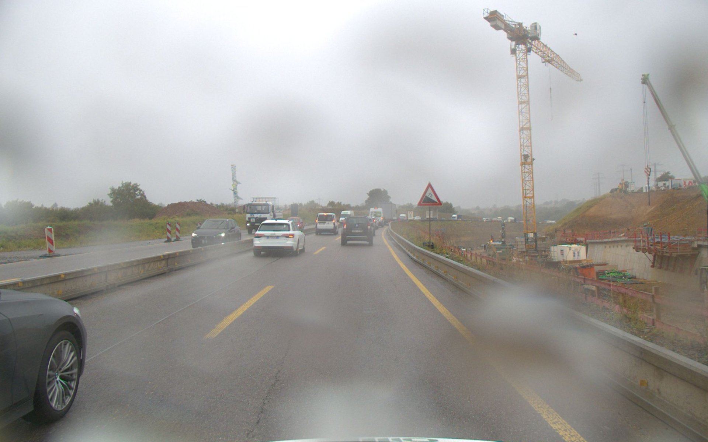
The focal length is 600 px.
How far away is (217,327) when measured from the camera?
832cm

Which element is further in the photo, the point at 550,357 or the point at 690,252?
the point at 690,252

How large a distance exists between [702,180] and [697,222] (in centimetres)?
3372

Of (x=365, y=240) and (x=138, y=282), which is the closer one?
(x=138, y=282)

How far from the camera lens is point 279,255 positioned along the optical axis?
22.6 m

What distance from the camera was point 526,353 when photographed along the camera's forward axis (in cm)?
680

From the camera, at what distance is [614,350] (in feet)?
18.5

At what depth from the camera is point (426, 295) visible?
12.1 meters

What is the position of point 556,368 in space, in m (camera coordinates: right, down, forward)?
(2.07, 1.51, 6.24)

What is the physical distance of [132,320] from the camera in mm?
8872

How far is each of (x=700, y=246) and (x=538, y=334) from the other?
58778 millimetres

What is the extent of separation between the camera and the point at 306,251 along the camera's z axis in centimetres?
2276

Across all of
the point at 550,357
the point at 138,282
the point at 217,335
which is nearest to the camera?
the point at 550,357

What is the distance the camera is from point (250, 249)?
22.6 meters

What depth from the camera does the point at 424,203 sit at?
2700 cm

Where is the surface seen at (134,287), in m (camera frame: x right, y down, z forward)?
(-4.95, 1.47, 13.05)

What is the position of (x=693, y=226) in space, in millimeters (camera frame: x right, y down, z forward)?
(38396, 1022, 68540)

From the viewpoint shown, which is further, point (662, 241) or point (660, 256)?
point (660, 256)

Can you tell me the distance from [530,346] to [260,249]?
16387 millimetres

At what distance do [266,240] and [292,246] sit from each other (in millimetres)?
1038

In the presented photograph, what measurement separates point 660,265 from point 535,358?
66941 millimetres

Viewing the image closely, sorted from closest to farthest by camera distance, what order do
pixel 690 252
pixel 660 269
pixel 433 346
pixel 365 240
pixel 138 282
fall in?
pixel 433 346 < pixel 138 282 < pixel 365 240 < pixel 690 252 < pixel 660 269

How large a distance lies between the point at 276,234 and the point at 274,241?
0.23 m
